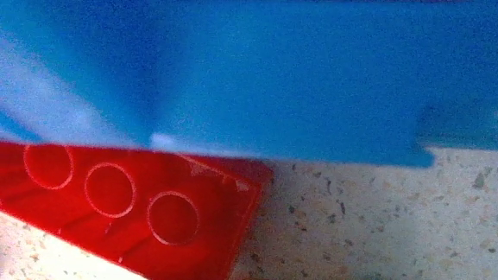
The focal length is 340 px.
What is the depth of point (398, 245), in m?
0.091
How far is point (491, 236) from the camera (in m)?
0.087
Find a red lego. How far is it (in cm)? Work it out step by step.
Pixel: (164, 215)
Edges: (27, 146), (242, 238)
Apparent span = sqrt((242 - 27)^2 + (238 - 146)^2) = 234 px
Actual span: about 5.4 cm
Distance = focal length * actual span / apparent span = 340 * 5.4 / 234 = 7.8 cm
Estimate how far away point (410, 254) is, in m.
0.091
